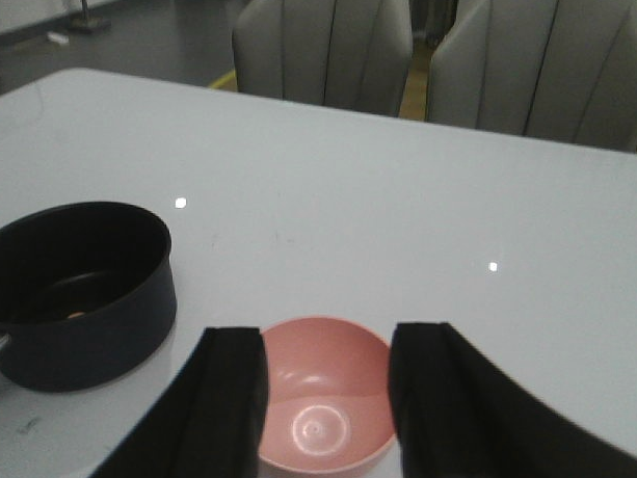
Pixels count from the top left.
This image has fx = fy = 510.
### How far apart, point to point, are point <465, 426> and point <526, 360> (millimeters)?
Somewhere around 432 millimeters.

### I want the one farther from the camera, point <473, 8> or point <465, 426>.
That's point <473, 8>.

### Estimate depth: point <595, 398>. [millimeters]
It's 437 millimeters away.

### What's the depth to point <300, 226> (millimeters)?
Roughly 636 millimeters.

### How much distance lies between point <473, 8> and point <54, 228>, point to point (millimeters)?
They're about 1045 millimeters apart.

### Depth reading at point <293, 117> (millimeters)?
The camera is 902 millimeters from point <293, 117>.

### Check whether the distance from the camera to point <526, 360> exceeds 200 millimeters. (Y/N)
Y

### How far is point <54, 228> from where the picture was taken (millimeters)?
Roughly 509 millimeters.

